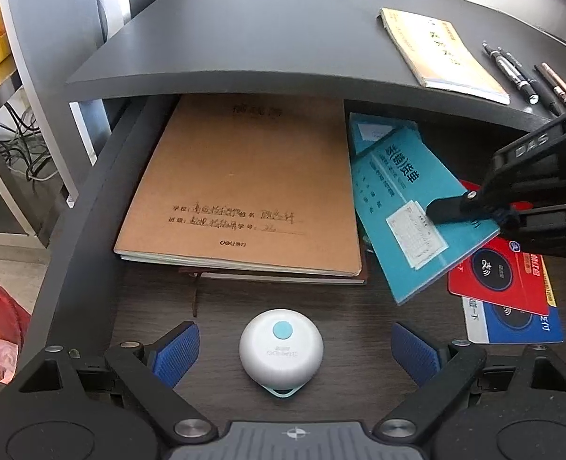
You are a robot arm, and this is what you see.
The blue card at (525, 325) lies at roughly 29 cm from the camera.
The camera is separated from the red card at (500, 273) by 33 cm.
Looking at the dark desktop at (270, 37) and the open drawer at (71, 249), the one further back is the dark desktop.
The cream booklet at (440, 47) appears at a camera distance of 30 cm.
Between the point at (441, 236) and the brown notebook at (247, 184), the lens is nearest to the point at (441, 236).
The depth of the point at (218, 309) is 29 cm.
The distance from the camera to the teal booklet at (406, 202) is 29 cm.
